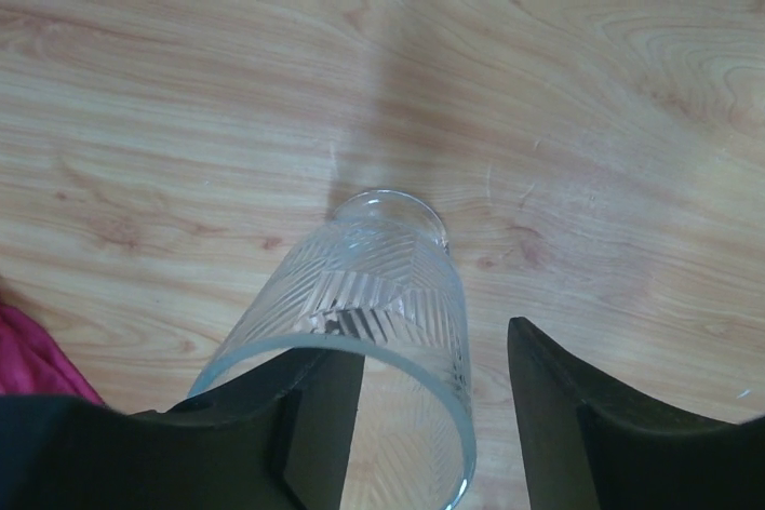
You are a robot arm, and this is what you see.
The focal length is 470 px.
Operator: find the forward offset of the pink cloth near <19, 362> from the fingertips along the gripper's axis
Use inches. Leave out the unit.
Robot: 0.7
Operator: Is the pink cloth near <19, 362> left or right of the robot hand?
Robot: left
